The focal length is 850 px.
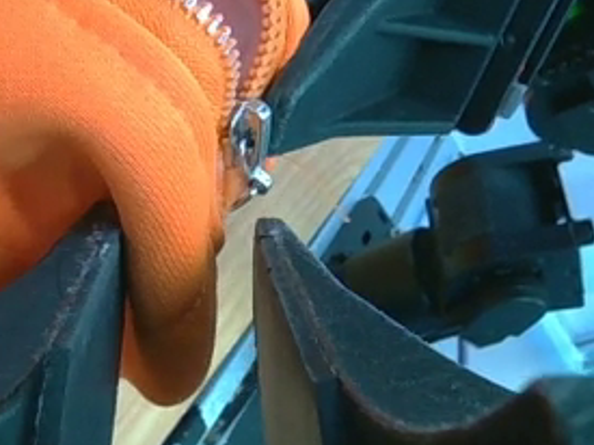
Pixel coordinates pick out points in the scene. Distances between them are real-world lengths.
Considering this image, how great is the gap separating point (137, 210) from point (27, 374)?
5.2 cm

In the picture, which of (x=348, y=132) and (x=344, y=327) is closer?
(x=344, y=327)

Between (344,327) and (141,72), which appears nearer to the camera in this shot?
(344,327)

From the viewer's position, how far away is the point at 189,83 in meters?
0.129

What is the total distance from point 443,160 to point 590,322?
18.9 centimetres

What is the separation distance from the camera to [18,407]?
6.4 cm

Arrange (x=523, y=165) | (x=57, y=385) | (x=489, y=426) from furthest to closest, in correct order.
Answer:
(x=523, y=165), (x=57, y=385), (x=489, y=426)

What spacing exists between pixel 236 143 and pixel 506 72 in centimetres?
8.8

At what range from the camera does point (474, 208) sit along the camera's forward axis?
1.450 feet

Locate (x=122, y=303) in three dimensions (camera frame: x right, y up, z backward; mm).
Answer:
(-29, -13, -138)

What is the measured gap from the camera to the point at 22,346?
8.5cm

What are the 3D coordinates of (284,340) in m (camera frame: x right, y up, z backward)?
(-0.002, -0.014, -0.104)

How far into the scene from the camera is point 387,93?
19.2 centimetres

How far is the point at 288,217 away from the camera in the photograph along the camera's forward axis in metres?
0.520

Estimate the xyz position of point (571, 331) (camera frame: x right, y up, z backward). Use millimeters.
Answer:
(238, -93, -789)

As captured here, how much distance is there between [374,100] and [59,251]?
9.2 centimetres

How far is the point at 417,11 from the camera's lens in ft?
0.583

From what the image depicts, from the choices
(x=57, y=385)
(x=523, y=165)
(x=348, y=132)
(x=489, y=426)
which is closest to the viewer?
(x=489, y=426)

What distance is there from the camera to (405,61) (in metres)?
0.190

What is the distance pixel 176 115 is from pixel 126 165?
0.011m

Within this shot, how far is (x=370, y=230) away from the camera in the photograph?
1.900 ft

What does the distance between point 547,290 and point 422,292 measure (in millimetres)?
64

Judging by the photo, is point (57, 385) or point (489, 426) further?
point (57, 385)
